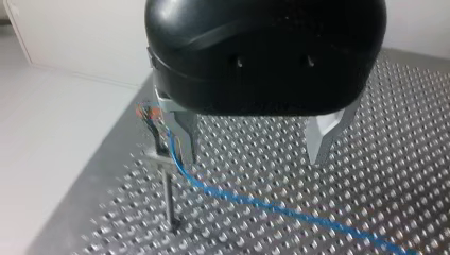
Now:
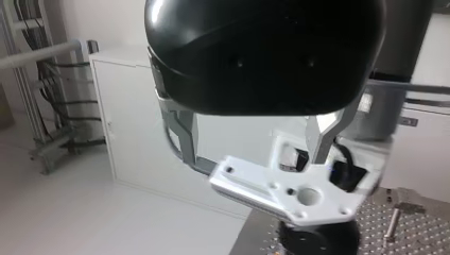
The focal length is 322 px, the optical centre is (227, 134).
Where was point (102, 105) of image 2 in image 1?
out of view
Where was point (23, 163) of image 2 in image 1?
out of view
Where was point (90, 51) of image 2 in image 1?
out of view
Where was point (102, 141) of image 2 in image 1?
[6, 22]
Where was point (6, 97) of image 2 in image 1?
out of view
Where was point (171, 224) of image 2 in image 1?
[100, 105]
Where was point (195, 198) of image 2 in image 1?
[124, 78]
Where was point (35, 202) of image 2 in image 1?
out of view
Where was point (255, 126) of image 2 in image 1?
out of view
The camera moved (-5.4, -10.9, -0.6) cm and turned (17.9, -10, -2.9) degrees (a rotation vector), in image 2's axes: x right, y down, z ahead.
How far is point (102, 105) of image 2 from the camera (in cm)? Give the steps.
Match in image 1: out of view, so can't triangulate
Estimated depth ≈ 161.7 cm
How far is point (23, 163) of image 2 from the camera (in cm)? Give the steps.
Match in image 1: out of view, so can't triangulate
Estimated depth ≈ 201.0 cm
